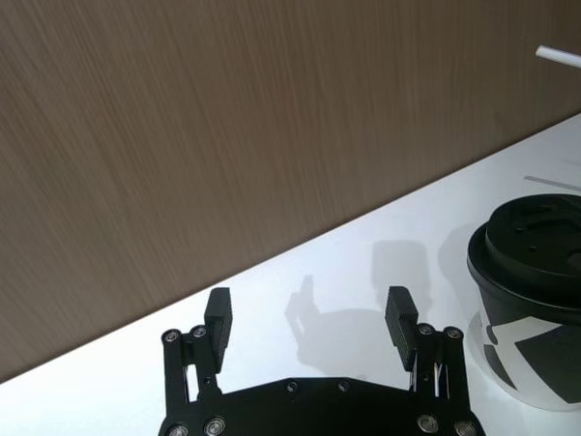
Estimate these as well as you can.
Of the spot at <492, 245> and the spot at <464, 30>, which is a longer way from the camera? The spot at <464, 30>, it's more distant.
What is the distance between the camera and the cup located at <542, 316>? Approximately 174 mm.
Tell me if the spot at <357, 82> is nearer to the camera than 700 mm. yes
what is distance of the spot at <577, 305> to the camera Estimated at 166 mm.
